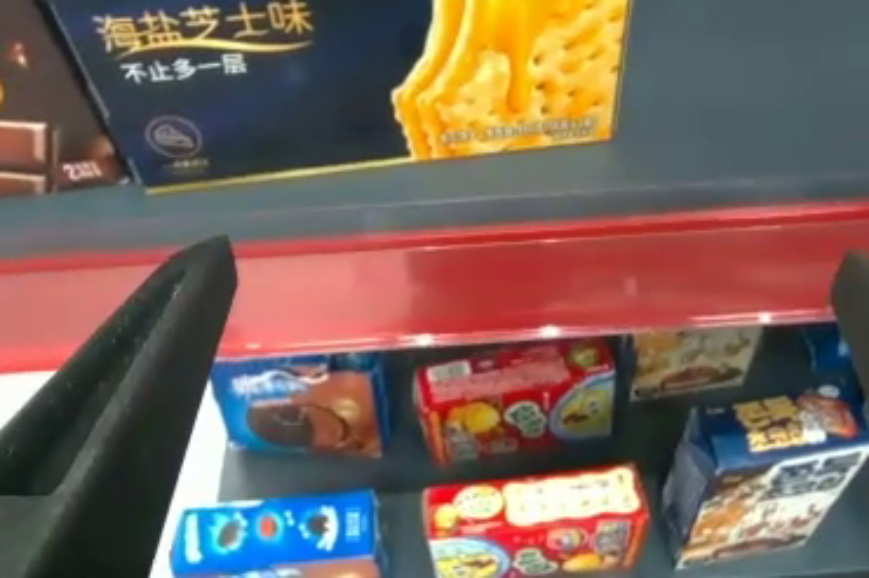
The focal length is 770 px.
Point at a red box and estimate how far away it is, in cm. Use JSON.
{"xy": [515, 529], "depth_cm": 51.6}
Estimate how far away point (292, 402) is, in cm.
60.7
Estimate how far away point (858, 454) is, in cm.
46.3
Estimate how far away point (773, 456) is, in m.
0.455
